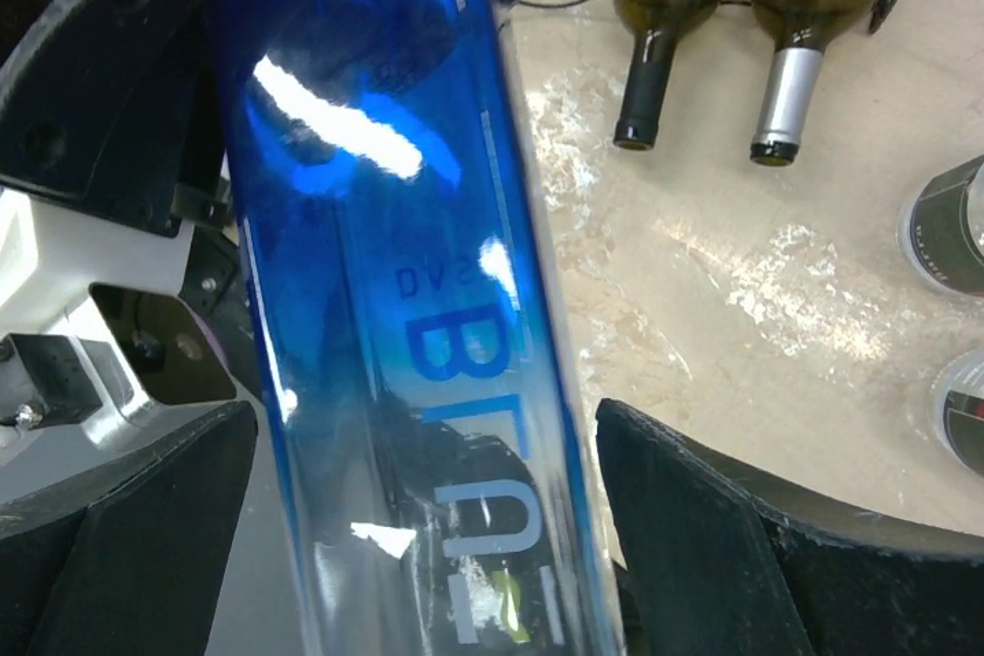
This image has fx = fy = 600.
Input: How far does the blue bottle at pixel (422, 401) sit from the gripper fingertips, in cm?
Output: 3.2 cm from the fingertips.
